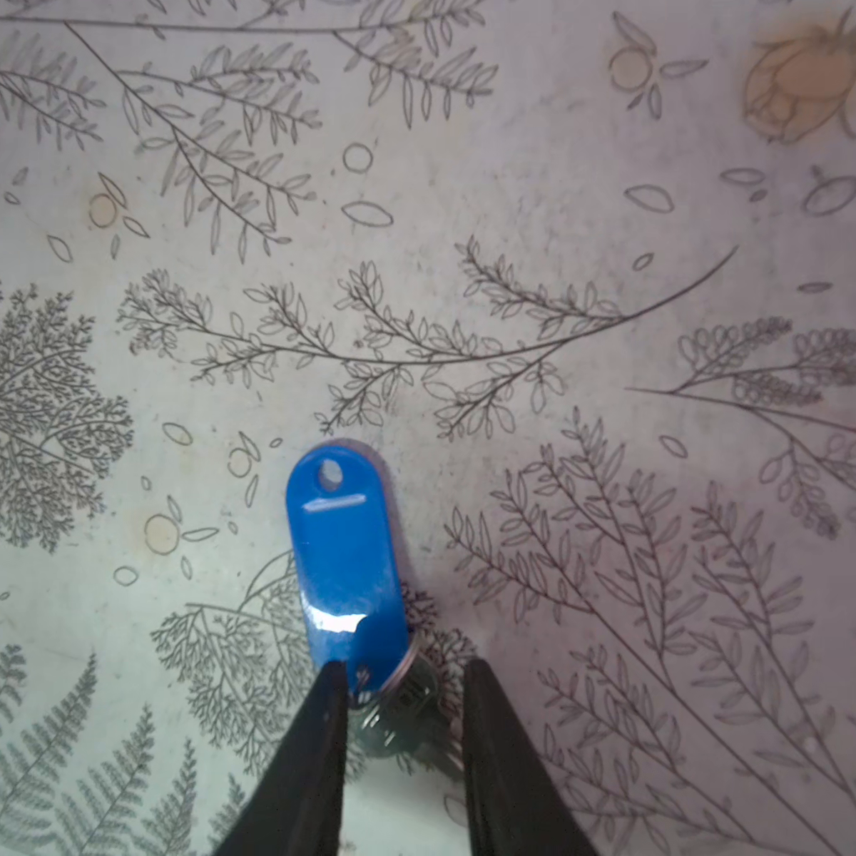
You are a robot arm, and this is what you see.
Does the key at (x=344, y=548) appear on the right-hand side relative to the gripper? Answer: No
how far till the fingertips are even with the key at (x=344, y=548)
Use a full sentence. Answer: Along the gripper's pointing direction, the key at (x=344, y=548) lies ahead of the fingertips by 1.8 cm.
